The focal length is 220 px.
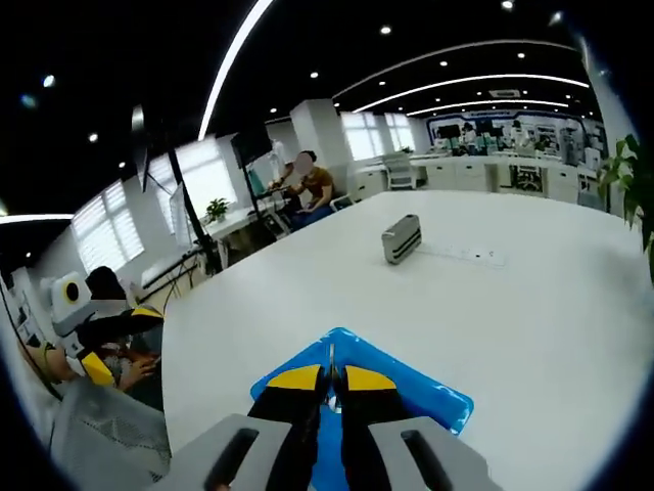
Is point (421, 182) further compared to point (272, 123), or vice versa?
point (272, 123)

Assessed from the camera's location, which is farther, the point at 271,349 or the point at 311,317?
the point at 311,317

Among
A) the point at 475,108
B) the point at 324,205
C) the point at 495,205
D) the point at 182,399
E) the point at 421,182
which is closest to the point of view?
the point at 182,399

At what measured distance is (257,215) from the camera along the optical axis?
72.74 inches

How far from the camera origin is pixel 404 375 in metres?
0.157

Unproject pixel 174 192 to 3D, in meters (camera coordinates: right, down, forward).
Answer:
(-0.636, -0.283, 0.683)

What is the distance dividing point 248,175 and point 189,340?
1.678 m

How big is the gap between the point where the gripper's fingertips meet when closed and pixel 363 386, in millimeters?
48

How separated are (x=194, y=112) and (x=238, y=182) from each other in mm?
1758

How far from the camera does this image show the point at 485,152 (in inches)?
139.12

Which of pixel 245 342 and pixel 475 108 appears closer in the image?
pixel 245 342

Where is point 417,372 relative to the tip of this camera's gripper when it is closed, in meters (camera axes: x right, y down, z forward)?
(0.067, 0.028, 0.023)

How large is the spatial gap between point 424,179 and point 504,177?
2017 mm

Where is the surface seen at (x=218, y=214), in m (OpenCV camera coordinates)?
(-1.593, -0.680, 2.741)

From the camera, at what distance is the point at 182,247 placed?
74.9cm

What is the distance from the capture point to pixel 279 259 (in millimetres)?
624

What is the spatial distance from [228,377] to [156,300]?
150.62 inches

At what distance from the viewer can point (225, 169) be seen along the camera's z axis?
3657 mm

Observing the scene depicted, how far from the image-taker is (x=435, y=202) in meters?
0.722

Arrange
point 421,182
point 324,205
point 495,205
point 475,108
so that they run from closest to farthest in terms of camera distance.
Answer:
point 495,205
point 324,205
point 421,182
point 475,108

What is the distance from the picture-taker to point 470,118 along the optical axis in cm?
375.5

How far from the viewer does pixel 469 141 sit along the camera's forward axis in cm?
372.6

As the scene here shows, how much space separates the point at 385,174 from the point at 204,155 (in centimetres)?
340.4

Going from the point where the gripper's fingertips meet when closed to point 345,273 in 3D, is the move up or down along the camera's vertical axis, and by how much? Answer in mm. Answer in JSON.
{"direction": "up", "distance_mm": 38}

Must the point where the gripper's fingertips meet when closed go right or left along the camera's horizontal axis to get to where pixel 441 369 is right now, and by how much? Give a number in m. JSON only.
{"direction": "right", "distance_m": 0.117}

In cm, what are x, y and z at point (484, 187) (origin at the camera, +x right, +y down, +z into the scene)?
(165.5, -79.4, 177.4)

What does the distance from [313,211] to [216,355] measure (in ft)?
6.074
